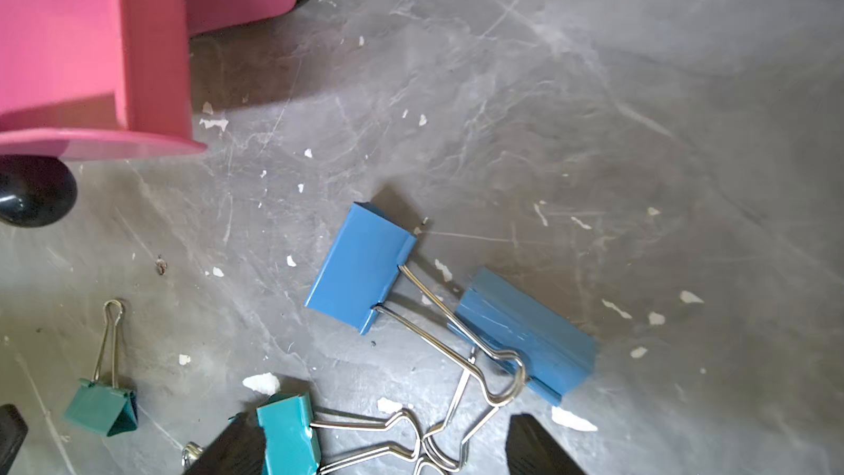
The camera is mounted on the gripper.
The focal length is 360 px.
1. On a slide of this picture viewed from its printed side, which way from the blue clip at (373, 246) is the black knob at (25, 186), right or left?
Left
2. If this photo were cut into a left photo and a right photo, which one, right or left, would the black knob at (25, 186) mostly fit into?
Left
